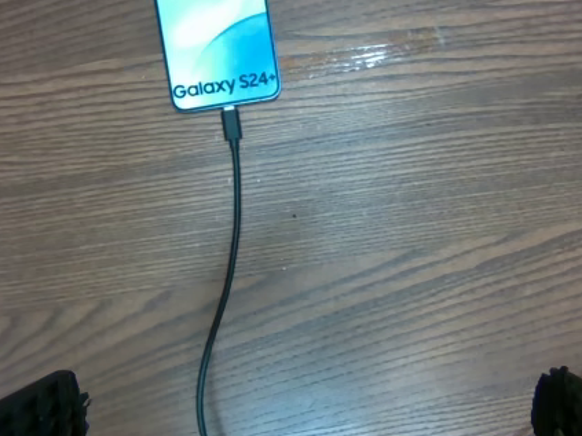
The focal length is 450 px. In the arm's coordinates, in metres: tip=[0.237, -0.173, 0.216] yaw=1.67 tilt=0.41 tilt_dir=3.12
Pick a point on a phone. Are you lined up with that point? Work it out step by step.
Phone: at (215, 28)
Spot straight below the gripper: (282, 272)
Gap right in the image ~ -0.047 m
Gap up in the image ~ 0.164 m
Image right, in the arm's axes = (cos(yaw), sin(yaw)) = (cos(1.67), sin(1.67)) = (-0.099, 0.995)
Image up, in the arm's axes = (-sin(yaw), cos(yaw)) = (-0.995, -0.099)
Move = gap right * image right + gap up * image up = -0.047 * (-0.099, 0.995) + 0.164 * (-0.995, -0.099) = (-0.159, -0.063) m
Goal = tip + move = (0.237, -0.173) + (-0.159, -0.063) = (0.078, -0.236) m
Distance to move = sqrt((-0.159)**2 + (-0.063)**2) = 0.171 m
Lined up (within 0.02 m)? 0.171 >= 0.02, so no
